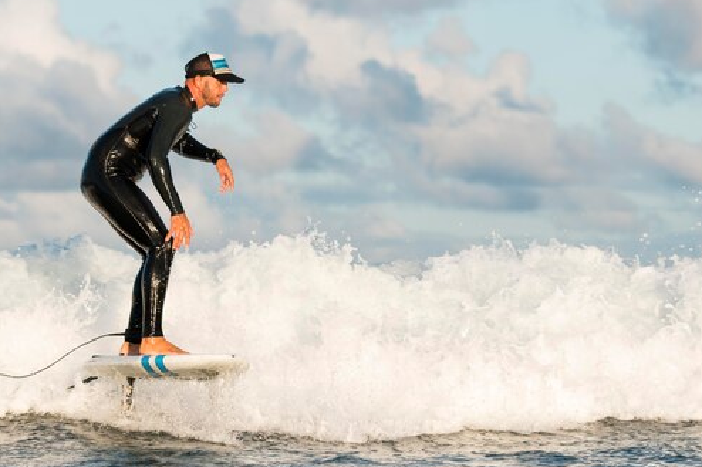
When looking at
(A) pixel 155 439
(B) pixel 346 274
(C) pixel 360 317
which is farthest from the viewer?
(B) pixel 346 274

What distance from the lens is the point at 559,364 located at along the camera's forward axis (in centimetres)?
2414

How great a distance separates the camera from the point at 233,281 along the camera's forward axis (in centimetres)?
2812

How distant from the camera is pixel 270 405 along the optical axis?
2070 centimetres

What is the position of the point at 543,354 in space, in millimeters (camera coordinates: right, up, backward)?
(1995, -1251, -24177)

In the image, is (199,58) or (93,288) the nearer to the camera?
(199,58)

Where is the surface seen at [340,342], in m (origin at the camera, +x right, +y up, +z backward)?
(-0.11, -1.11, -23.71)

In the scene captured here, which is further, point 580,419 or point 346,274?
point 346,274

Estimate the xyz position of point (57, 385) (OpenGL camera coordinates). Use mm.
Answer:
(-2811, -1457, -22392)

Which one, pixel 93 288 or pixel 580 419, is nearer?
pixel 580 419

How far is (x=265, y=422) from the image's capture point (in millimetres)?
20215

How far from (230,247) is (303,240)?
4.74ft

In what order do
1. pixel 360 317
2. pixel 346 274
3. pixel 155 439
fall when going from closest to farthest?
1. pixel 155 439
2. pixel 360 317
3. pixel 346 274

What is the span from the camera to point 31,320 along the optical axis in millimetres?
24776

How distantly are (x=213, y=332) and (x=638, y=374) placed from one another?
4.60 m

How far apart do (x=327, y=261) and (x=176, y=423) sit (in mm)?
9685

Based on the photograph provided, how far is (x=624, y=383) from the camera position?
78.0 ft

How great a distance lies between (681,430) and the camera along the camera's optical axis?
68.9 feet

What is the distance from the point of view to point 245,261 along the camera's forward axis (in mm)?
29011

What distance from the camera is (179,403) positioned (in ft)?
67.2

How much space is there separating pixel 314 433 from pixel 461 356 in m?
3.92

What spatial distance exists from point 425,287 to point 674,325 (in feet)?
14.2

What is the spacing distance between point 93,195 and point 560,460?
4722mm
